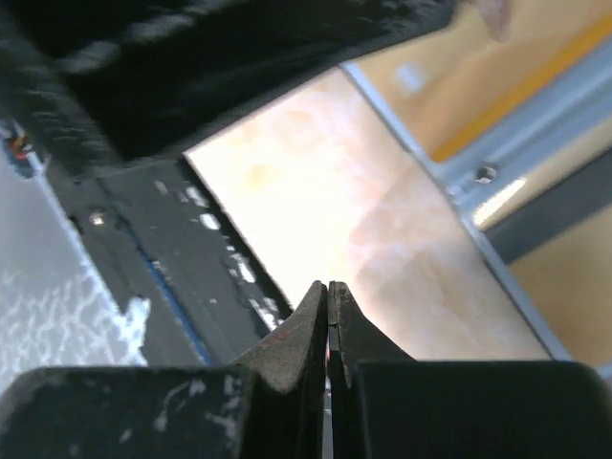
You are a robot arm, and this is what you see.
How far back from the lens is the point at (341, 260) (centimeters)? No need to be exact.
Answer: 17 centimeters
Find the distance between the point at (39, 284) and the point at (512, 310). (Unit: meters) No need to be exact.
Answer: 0.37 meters
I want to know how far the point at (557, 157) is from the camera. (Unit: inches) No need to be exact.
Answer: 4 inches
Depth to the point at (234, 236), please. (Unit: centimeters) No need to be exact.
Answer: 21 centimeters
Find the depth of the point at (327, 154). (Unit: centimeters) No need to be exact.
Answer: 17 centimeters
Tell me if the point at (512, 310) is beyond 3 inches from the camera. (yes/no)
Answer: yes
